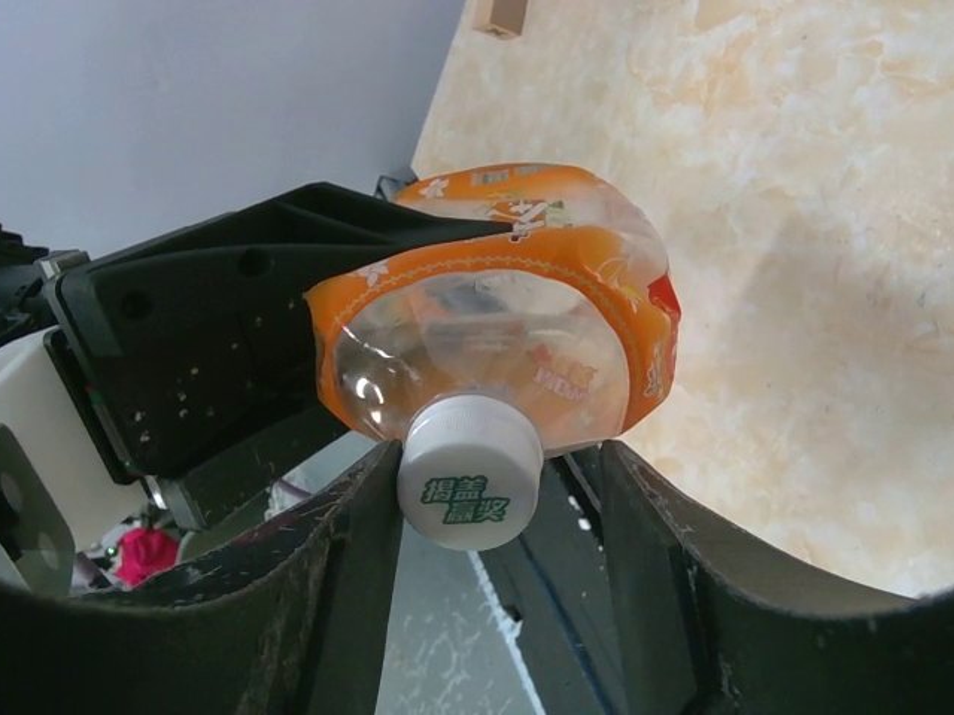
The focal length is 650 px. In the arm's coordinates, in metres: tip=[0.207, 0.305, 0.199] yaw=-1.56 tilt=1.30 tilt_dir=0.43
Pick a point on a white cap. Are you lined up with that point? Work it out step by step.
White cap: pixel (470, 472)
Where the gripper would land if lowered straight down: (896, 470)
Offset right in the picture ~ 0.013 m (measured parallel to the ground, though from here the point appears left of the landing spot)
Offset up in the picture ~ -0.006 m
Picture right, in the arm's axes = (cos(yaw), sin(yaw)) = (cos(-1.56), sin(-1.56)) = (0.011, -1.000)
Picture up, in the arm's axes = (-sin(yaw), cos(yaw)) = (1.000, 0.011)
Move = offset right * picture right + offset up * picture up = 0.013 * (0.011, -1.000) + (-0.006) * (1.000, 0.011) = (-0.006, -0.013) m
Target = tip + move = (0.207, 0.305) + (-0.006, -0.013) = (0.201, 0.292) m
Distance to move = sqrt((-0.006)**2 + (-0.013)**2) = 0.014 m
Lined up (within 0.02 m)? 0.014 < 0.02, so yes
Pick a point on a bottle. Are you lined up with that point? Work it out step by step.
Bottle: pixel (495, 335)
Where the gripper would land if lowered straight down: (896, 470)
Offset right in the picture ~ -0.009 m
Offset up in the picture ~ 0.029 m
Picture right, in the arm's axes = (cos(yaw), sin(yaw)) = (cos(-1.56), sin(-1.56)) = (0.011, -1.000)
Picture up, in the arm's axes = (-sin(yaw), cos(yaw)) = (1.000, 0.011)
Move = offset right * picture right + offset up * picture up = -0.009 * (0.011, -1.000) + 0.029 * (1.000, 0.011) = (0.029, 0.009) m
Target = tip + move = (0.207, 0.305) + (0.029, 0.009) = (0.236, 0.314) m
Distance to move = sqrt(0.029**2 + 0.009**2) = 0.030 m
Lined up (within 0.02 m)? 0.030 >= 0.02, so no
